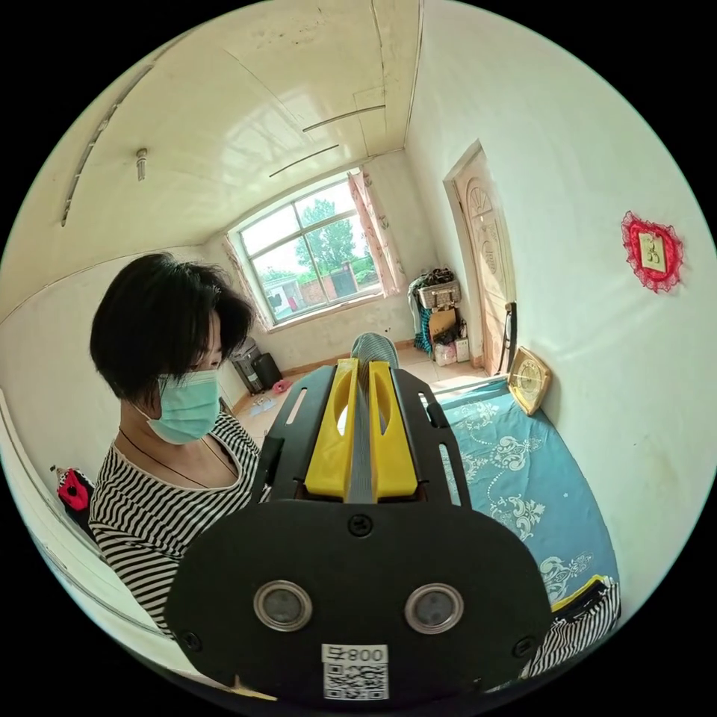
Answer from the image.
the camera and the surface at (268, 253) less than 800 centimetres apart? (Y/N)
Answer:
Y
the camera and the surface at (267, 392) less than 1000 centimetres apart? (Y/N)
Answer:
Y
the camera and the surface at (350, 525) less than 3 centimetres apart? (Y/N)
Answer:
N
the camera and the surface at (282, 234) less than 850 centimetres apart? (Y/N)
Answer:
Y
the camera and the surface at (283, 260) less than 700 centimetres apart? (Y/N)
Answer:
Y
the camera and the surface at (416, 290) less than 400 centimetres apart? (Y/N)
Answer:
Y
